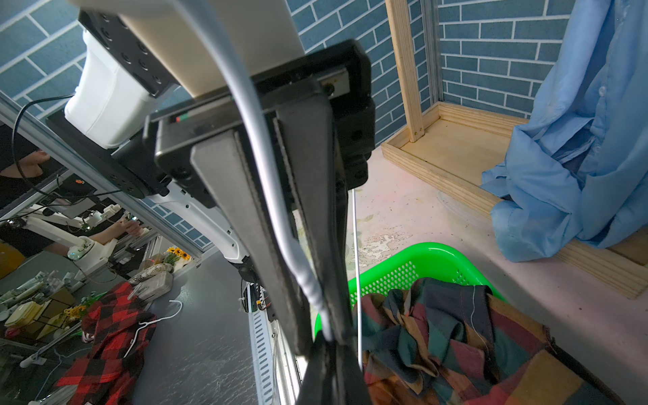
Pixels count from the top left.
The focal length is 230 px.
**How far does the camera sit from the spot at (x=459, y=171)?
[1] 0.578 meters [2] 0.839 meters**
[1]

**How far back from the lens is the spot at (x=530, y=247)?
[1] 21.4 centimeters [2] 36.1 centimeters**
[2]

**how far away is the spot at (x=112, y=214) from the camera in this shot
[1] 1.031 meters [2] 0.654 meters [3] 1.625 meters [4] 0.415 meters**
[1]

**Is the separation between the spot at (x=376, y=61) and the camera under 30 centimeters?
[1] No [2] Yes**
[1]

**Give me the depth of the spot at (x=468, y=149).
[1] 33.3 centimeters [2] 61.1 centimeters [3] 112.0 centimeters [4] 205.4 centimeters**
[2]

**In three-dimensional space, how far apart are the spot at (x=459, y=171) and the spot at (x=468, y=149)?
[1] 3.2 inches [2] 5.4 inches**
[1]

